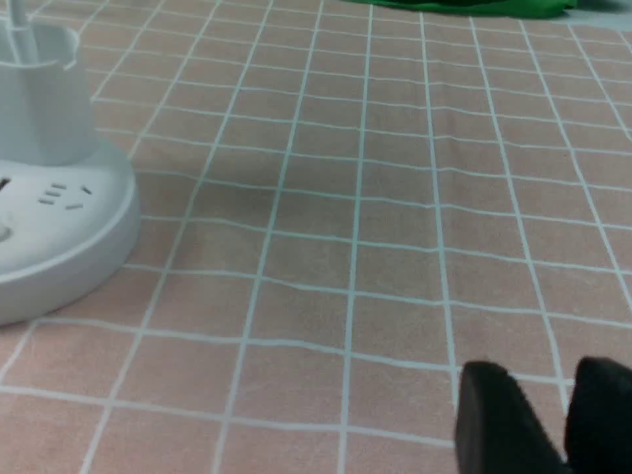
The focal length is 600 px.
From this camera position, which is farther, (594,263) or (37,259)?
(594,263)

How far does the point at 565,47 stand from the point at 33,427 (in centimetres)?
53.7

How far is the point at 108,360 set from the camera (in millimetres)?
255

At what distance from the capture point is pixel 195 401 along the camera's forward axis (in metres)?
0.245

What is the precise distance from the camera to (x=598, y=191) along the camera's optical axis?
396 mm

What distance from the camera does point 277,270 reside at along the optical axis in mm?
309

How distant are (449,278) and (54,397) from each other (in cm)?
19.7

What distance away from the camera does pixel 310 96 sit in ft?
1.499

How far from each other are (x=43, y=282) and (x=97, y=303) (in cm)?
2.8

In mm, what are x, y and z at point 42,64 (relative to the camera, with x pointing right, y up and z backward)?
(-125, 79, -274)

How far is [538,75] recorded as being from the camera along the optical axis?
1.684 ft

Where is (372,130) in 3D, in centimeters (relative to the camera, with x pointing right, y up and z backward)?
(4.0, 7.6, -42.6)

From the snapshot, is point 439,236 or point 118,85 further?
point 118,85

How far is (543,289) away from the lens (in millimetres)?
320

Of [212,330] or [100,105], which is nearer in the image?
[212,330]

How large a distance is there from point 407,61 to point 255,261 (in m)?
0.281

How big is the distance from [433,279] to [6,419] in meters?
0.207

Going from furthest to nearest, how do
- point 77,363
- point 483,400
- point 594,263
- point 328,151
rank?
point 328,151 → point 594,263 → point 77,363 → point 483,400

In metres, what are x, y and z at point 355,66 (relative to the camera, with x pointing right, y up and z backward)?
(0.032, 0.141, -0.499)

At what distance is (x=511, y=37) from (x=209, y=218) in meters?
0.381

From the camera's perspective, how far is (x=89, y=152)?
31.4 cm

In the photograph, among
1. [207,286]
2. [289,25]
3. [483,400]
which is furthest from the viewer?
[289,25]

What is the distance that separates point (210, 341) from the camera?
26.9cm
